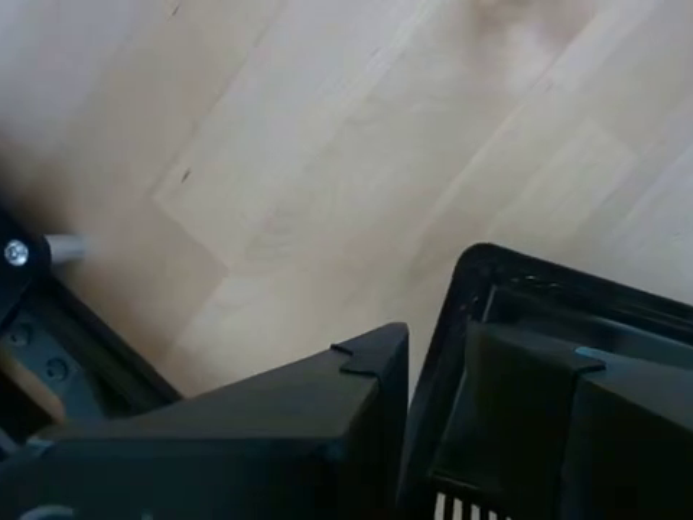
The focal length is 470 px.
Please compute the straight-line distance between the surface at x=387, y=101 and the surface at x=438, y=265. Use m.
roughly 0.06 metres
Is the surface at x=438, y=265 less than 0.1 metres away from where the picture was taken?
no
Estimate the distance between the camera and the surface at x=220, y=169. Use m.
roughly 0.19 metres
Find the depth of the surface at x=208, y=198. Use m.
roughly 0.19 metres
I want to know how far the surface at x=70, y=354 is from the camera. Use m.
roughly 0.19 metres
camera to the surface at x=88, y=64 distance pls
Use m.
roughly 0.20 metres
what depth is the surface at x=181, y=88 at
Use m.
roughly 0.19 metres
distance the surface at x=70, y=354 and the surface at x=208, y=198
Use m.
roughly 0.08 metres
